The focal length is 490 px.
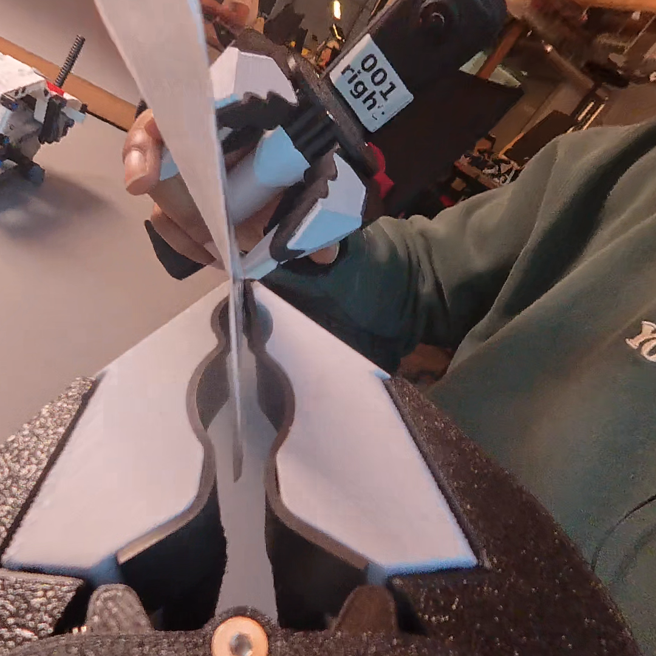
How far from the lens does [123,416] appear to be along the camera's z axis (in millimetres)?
83

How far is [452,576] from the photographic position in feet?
0.22

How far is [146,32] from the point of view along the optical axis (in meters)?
0.07

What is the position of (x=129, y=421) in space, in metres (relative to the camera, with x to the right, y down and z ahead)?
(-0.036, 0.017, 0.082)

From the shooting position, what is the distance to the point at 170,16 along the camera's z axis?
72 millimetres

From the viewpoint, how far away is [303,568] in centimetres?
7.2

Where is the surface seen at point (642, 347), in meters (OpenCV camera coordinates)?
(0.159, 0.011, 0.285)

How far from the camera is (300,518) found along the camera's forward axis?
7.0 centimetres

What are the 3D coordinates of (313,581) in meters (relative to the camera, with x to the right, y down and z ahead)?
(-0.003, 0.038, 0.072)

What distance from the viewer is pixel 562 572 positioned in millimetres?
69

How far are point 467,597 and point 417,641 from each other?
12mm

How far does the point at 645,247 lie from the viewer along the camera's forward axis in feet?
1.04

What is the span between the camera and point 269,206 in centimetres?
24.4
